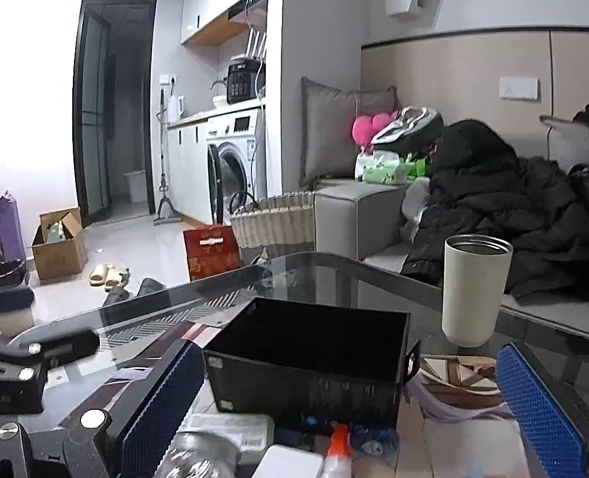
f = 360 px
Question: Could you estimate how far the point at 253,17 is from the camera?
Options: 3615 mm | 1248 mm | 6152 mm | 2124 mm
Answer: 2124 mm

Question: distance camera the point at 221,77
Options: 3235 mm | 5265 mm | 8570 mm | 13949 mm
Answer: 3235 mm

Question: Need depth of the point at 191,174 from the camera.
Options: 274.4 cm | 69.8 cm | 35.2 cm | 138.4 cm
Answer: 274.4 cm

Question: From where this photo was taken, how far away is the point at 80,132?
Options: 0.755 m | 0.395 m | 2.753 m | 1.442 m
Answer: 2.753 m

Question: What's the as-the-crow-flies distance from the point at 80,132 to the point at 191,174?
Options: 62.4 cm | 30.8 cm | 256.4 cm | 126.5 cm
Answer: 126.5 cm

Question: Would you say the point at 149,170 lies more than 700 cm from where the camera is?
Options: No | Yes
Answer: No

